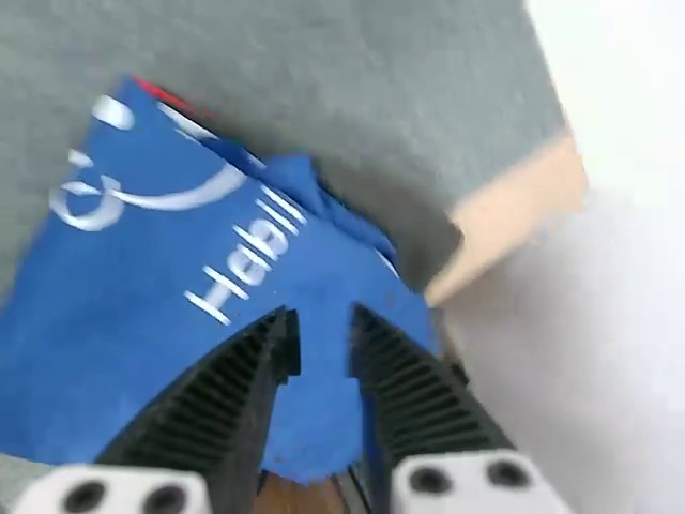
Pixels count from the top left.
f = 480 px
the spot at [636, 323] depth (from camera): 0.418 metres
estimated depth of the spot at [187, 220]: 0.251 metres
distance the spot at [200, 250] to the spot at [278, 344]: 0.149 metres
